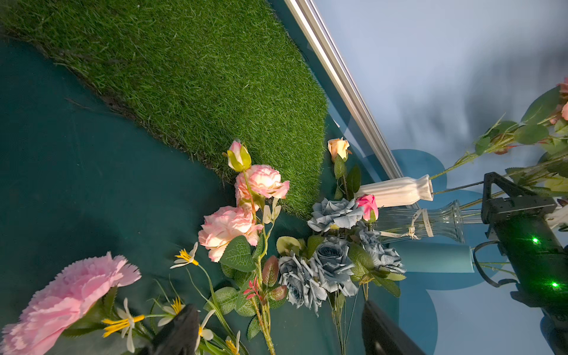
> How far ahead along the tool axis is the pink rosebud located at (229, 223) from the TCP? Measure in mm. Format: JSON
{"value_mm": 117}
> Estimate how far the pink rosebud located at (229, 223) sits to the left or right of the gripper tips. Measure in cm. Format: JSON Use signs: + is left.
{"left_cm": 5.5}
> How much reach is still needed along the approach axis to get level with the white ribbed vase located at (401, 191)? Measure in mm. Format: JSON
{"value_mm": 305}
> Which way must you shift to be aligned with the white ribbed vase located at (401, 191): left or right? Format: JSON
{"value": "right"}
